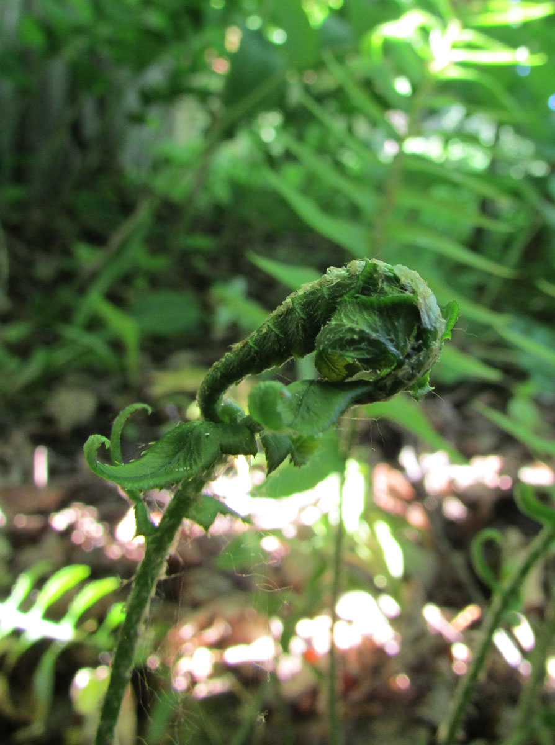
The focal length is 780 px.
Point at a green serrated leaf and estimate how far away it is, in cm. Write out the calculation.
Pixel: (175, 454)
Opposite edges: (94, 472), (254, 438)
Apparent span = sqrt((254 - 94)^2 + (472 - 438)^2) = 164 px
Real span: about 3.1 cm
Depth = focal length * real span / apparent span = 780 * 3.1 / 164 = 14.7 cm
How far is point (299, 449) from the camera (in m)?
0.146
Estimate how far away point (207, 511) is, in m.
0.177
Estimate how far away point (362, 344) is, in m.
0.143
